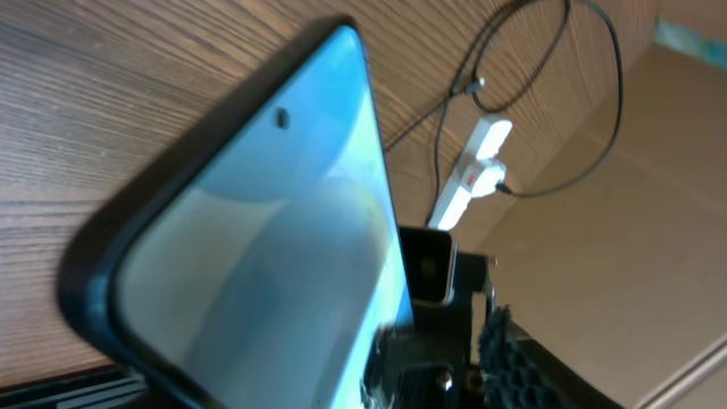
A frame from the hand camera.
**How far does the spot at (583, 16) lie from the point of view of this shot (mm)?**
507 mm.

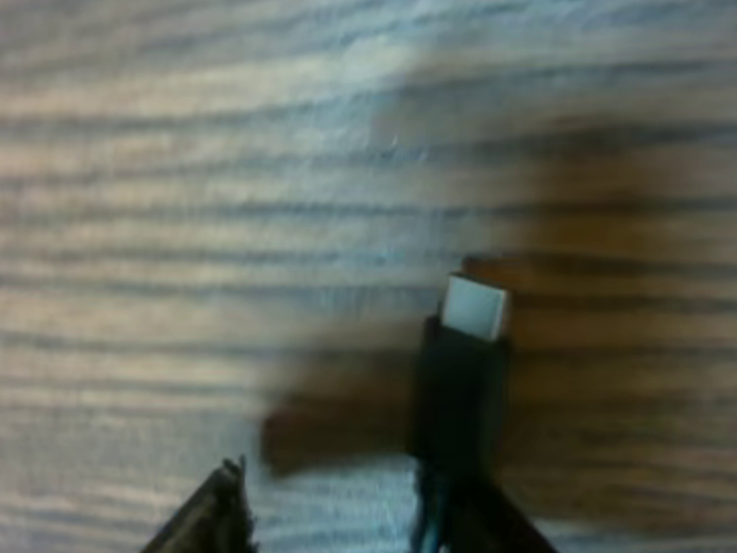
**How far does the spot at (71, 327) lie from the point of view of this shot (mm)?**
109 mm.

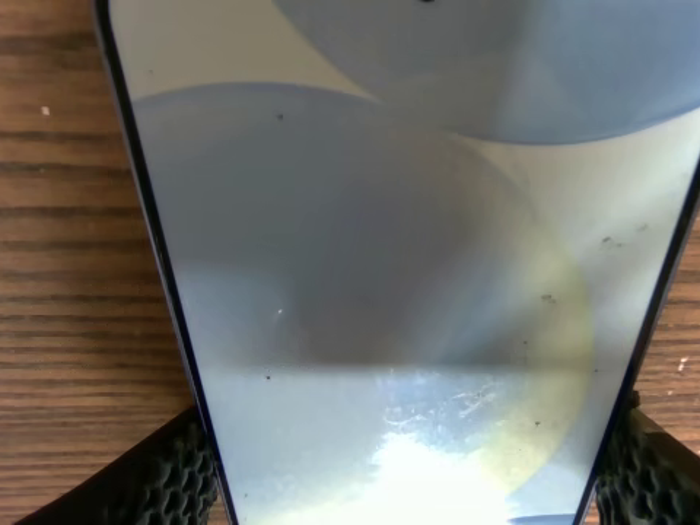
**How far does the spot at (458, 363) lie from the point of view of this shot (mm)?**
76 mm.

